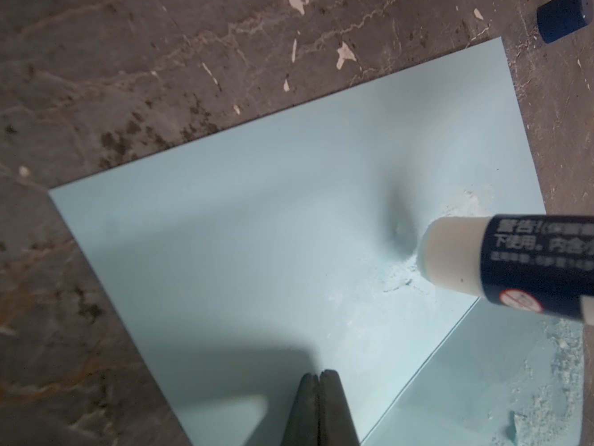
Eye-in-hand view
> Compared with the small dark blue cap near column 566, row 14, does the light blue envelope need the focus ring turned more toward infinity?
no
> Which way should the wrist shift in the image, left or right, to go from hovering above the light blue envelope to hovering above the small dark blue cap near column 566, row 14?
right
> Sweeping a sheet leftward across the whole view, which ends up covered first: the small dark blue cap near column 566, row 14 or the light blue envelope?
the small dark blue cap
